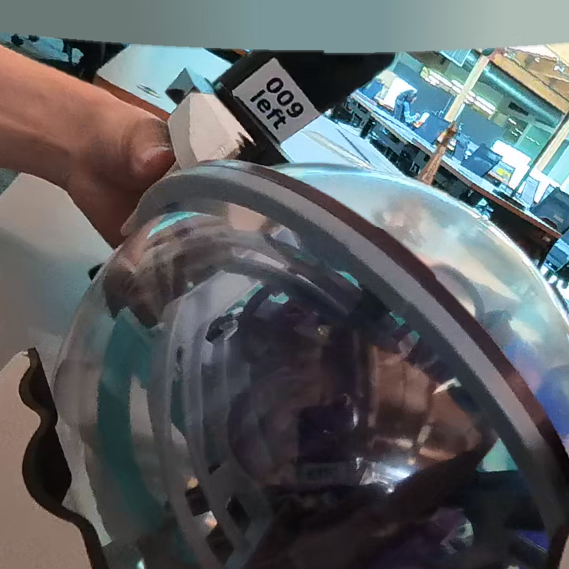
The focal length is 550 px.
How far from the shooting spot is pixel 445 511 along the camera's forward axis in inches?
4.03

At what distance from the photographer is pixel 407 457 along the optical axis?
0.104 meters

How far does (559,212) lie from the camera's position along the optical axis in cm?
414.7

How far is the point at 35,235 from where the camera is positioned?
0.365m

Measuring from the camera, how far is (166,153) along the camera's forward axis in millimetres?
252

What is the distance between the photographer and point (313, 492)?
0.107m

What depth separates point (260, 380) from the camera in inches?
4.53

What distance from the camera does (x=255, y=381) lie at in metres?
0.115

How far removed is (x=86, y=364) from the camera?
138 millimetres
